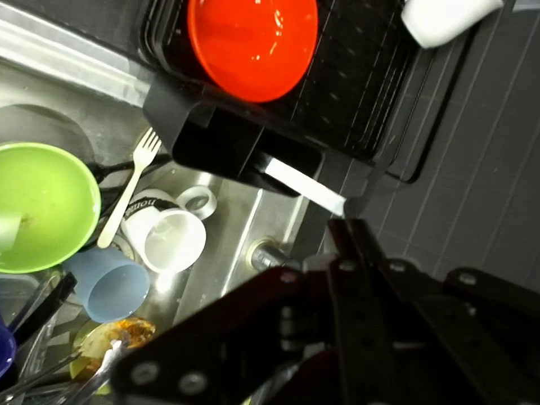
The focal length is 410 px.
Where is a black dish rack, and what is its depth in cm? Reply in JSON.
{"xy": [348, 95], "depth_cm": 54.6}
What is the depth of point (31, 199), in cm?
48.1
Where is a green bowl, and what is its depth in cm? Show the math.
Location: (22, 208)
Edge pixels: (22, 142), (22, 273)
Apparent size = 273 − 142 = 131 px
Actual size ≈ 14.4 cm
Distance = focal length × actual size / apparent size = 410 × 14.4 / 131 = 45.1 cm
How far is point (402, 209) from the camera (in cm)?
57.5
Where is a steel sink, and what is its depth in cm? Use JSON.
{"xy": [50, 57], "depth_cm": 36.4}
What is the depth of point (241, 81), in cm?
40.5
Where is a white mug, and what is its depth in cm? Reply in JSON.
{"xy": [162, 231], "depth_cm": 55.9}
